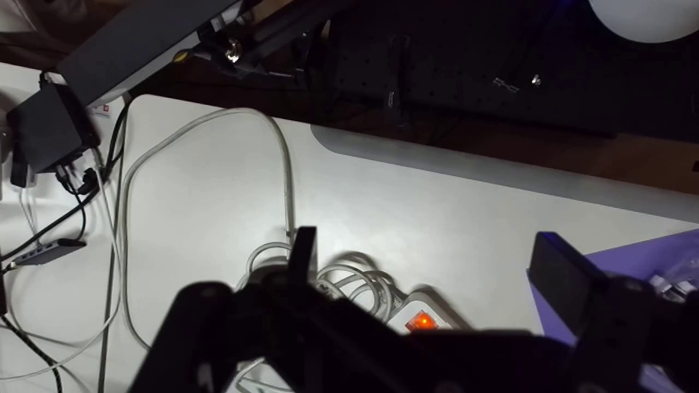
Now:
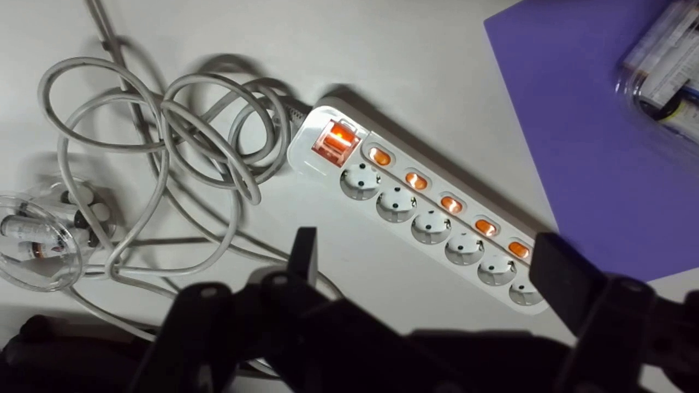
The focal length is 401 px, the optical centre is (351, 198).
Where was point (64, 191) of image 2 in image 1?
hidden
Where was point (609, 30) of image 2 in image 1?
hidden
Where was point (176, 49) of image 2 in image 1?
[329, 243]
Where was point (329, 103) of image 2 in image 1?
[421, 298]
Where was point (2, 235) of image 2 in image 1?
hidden
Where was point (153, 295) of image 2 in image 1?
out of view
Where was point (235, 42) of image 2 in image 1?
[367, 247]
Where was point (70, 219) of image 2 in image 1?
hidden
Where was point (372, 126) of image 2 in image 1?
[446, 319]
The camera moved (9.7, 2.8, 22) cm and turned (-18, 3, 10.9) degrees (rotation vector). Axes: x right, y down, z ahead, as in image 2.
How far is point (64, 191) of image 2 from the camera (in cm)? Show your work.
Same point in image 1: hidden, so can't triangulate
Estimated depth ≈ 45.8 cm
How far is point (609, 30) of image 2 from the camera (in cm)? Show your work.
Same point in image 1: hidden, so can't triangulate
Estimated depth ≈ 33.6 cm
